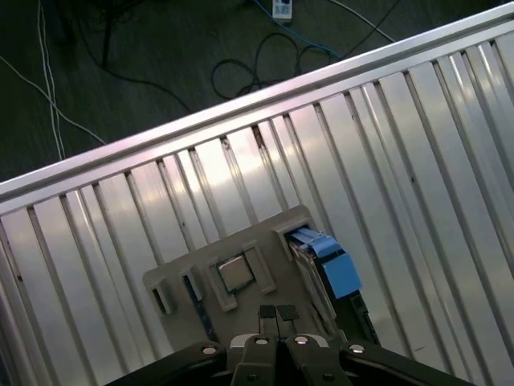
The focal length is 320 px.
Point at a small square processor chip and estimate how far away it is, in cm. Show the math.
Position in the image: (238, 273)
Opposite edges: (229, 259), (241, 286)
Apparent span = sqrt((241 - 229)**2 + (286 - 259)**2) = 30 px
True span ~ 3.3 cm
Depth = focal length * true span / apparent span = 320 * 3.3 / 30 = 35.2 cm
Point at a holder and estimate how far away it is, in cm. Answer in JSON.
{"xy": [185, 269], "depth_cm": 35.0}
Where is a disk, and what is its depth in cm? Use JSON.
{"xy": [331, 266], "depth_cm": 21.8}
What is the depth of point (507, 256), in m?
0.39
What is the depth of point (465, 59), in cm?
39.8
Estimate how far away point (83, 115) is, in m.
1.20
